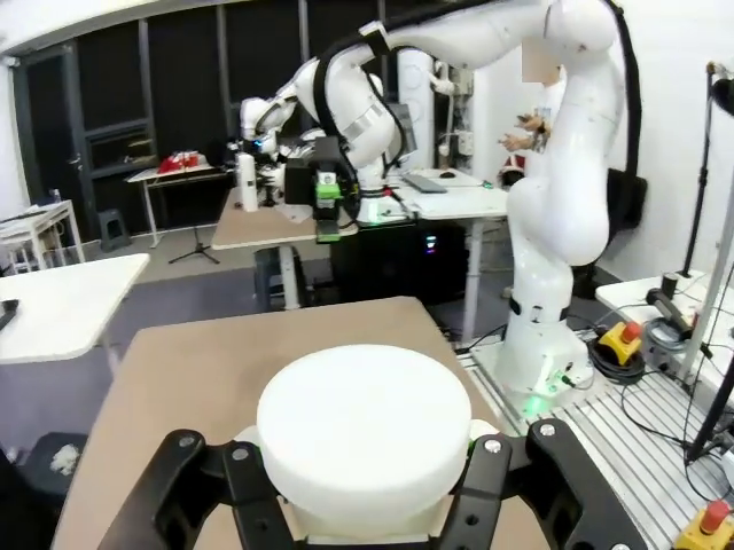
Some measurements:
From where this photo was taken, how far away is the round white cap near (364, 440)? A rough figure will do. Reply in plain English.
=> The round white cap near (364, 440) sits about 0.1 m away.
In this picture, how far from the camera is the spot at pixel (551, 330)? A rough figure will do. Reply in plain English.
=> About 0.7 m.
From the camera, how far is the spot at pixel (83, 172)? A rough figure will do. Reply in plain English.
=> The depth is 3.8 m.
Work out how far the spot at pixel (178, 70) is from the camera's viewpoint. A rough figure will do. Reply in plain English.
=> Estimated at 3.6 m.
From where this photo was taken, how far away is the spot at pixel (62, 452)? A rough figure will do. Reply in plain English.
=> Roughly 0.9 m.
